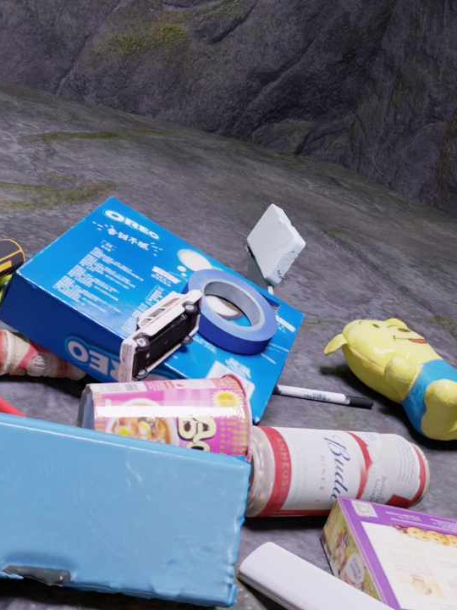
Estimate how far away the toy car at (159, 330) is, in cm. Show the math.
Edge pixels: (119, 364), (201, 297)
Actual size ≈ 8.4 cm
Apparent size = √((201 - 119)² + (364 - 297)²) = 106 px
Focal length ≈ 780 px
Distance from the camera = focal length × actual size / apparent size = 780 × 8.4 / 106 = 61.8 cm
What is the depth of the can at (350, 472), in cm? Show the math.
Edge pixels: (251, 471), (430, 480)
Actual size ≈ 14.1 cm
Apparent size = √((430 - 251)² + (480 - 471)²) = 179 px
Distance from the camera = focal length × actual size / apparent size = 780 × 14.1 / 179 = 61.4 cm
